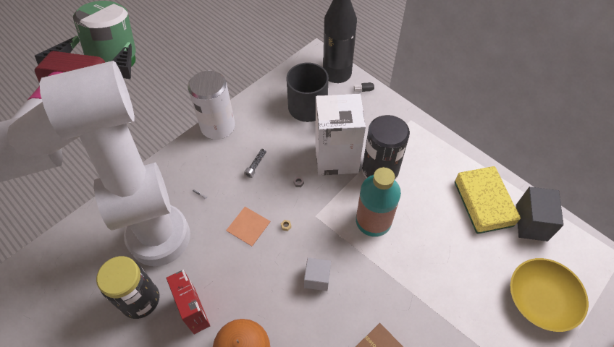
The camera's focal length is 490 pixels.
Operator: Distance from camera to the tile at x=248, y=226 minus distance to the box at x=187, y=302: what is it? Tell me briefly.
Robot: Looks like 14.9 cm.
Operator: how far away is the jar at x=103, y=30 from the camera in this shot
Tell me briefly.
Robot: The jar at x=103, y=30 sits about 79.2 cm away.
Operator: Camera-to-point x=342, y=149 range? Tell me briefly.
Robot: Around 81.4 cm.
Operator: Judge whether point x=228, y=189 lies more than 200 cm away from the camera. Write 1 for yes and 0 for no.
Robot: 0
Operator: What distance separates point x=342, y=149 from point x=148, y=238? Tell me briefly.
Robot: Looks like 33.9 cm.
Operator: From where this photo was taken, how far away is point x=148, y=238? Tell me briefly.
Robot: Point x=148, y=238 sits about 74.9 cm away.
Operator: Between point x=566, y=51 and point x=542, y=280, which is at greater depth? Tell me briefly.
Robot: Point x=566, y=51 is the farther one.
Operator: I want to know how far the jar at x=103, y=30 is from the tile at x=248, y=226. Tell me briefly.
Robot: I'd say 39.6 cm.
